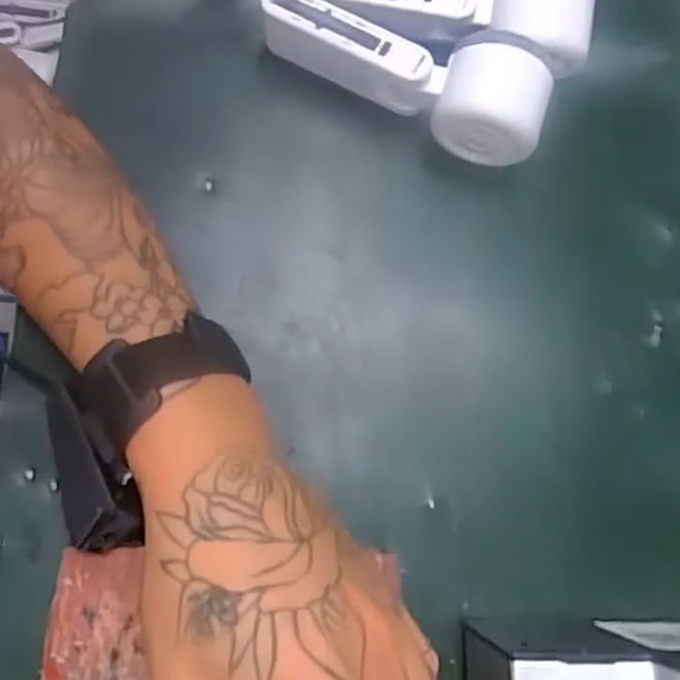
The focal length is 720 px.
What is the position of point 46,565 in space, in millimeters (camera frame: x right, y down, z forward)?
(-133, 100, 338)

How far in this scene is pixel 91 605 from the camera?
310mm

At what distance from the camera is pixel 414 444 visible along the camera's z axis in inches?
14.98

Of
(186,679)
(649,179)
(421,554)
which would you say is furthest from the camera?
(649,179)

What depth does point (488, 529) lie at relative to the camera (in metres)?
0.376

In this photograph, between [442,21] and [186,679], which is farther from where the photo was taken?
[442,21]

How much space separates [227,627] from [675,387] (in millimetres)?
264

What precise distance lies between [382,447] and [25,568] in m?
0.176

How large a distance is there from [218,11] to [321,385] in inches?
9.04

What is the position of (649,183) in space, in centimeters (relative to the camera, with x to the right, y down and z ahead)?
(17.7, -9.1, 40.9)

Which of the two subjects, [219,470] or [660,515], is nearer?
[219,470]

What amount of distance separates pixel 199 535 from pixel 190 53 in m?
0.286

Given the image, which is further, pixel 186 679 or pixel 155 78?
pixel 155 78

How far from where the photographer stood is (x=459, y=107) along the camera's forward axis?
0.371 metres

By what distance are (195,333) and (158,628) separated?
10.7 centimetres

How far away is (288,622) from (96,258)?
0.158 m

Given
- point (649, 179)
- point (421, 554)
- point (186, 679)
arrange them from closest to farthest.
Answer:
point (186, 679) → point (421, 554) → point (649, 179)

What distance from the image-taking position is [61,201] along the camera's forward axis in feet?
0.994

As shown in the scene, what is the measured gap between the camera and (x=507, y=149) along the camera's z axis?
0.388 m

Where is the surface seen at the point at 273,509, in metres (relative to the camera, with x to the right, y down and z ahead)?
(-0.024, 0.060, 0.271)

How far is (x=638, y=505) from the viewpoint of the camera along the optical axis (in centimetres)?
38.2

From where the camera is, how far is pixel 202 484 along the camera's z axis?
0.266m

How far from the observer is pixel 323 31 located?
14.69 inches
